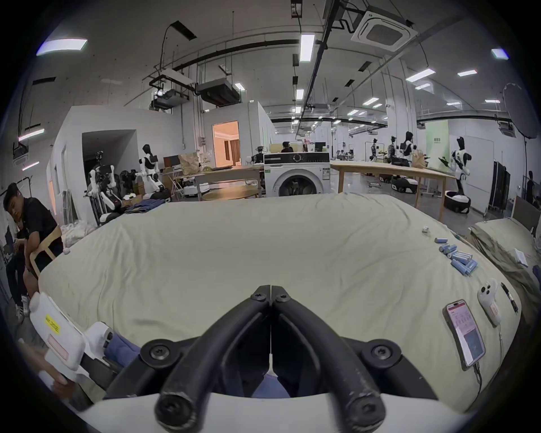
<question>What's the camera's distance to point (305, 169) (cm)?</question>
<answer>132.2 centimetres</answer>
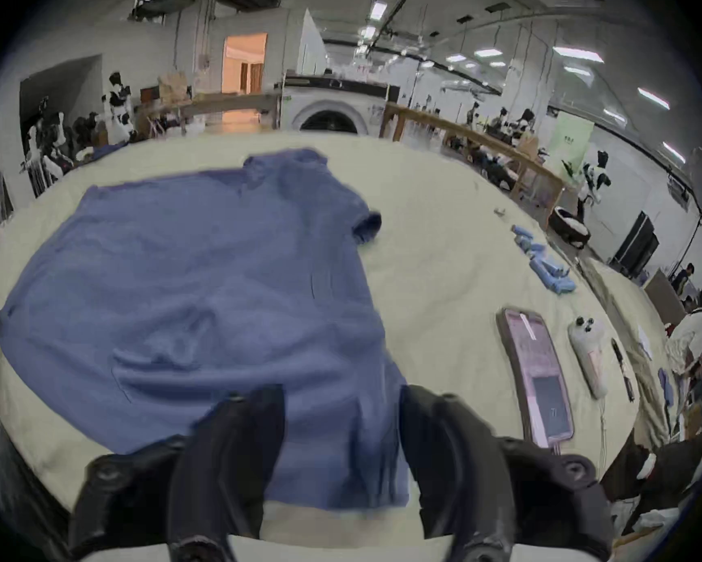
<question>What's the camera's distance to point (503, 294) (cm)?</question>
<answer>27.0 centimetres</answer>
